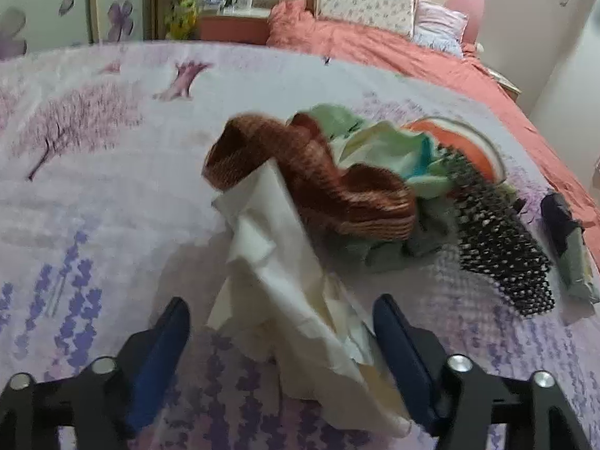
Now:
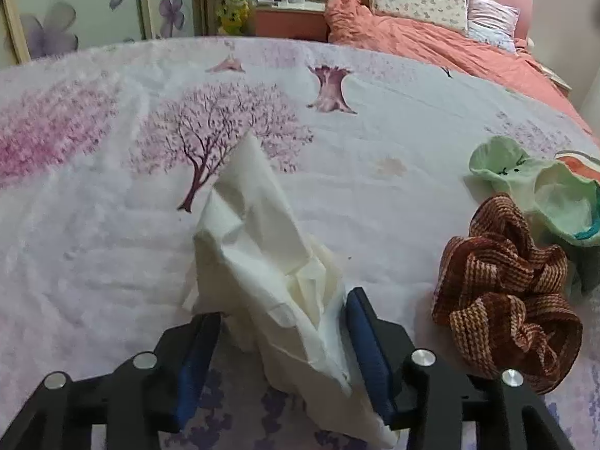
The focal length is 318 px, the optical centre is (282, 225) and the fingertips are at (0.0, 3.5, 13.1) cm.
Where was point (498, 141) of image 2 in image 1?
[324, 109]
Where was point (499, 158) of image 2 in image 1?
[324, 125]
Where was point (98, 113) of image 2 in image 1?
[3, 113]
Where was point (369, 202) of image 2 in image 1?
[161, 167]
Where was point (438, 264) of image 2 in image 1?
[213, 215]
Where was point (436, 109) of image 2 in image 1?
[285, 91]
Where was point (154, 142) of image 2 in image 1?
[30, 132]
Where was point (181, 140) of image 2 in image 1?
[46, 130]
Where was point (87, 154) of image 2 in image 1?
out of view
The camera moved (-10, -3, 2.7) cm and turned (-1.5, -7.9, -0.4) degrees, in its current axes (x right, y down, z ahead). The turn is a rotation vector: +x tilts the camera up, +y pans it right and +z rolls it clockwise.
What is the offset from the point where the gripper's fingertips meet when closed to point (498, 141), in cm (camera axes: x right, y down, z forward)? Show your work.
In image 1: (324, 109)
Lens distortion: too large to triangulate
Depth: about 19.1 cm
Right of the camera: about 16.1 cm
Down from the camera: about -6.3 cm
Offset = (right, down, depth) - fingertips = (16.1, -6.3, 19.1) - (0.0, 3.5, 13.1) = (16.1, -9.8, 6.0) cm
Would closing now pinch that exact spot? no
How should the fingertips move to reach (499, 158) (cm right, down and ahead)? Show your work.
In image 1: (324, 125)
Lens distortion: too large to triangulate
Depth: about 19.3 cm
Right of the camera: about 16.2 cm
Down from the camera: about -5.0 cm
Offset = (right, down, depth) - fingertips = (16.2, -5.0, 19.3) - (0.0, 3.5, 13.1) = (16.2, -8.5, 6.2) cm
Would closing now pinch that exact spot? no
